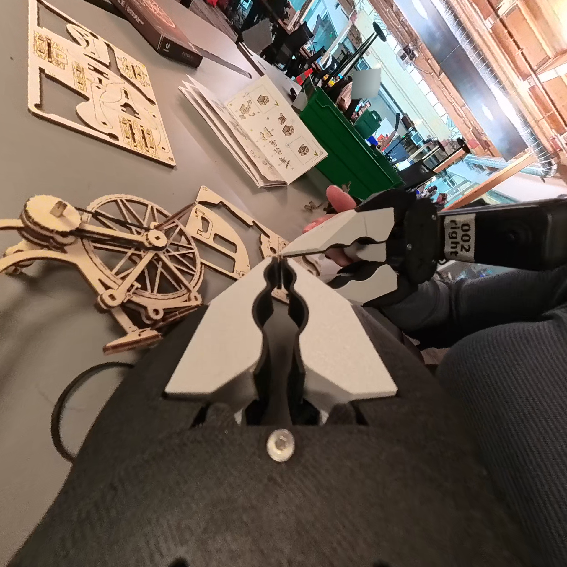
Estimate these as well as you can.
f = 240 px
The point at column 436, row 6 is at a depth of 405.3 centimeters.
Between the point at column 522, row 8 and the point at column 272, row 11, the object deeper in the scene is the point at column 522, row 8.
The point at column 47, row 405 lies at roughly 9.0 centimeters from the camera.
